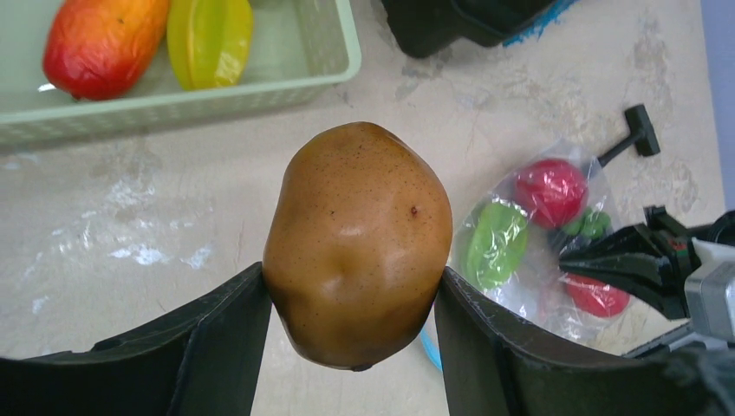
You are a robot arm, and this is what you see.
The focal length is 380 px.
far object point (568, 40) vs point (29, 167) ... point (568, 40)
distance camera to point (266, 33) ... 326 mm
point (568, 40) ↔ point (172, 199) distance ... 495 mm
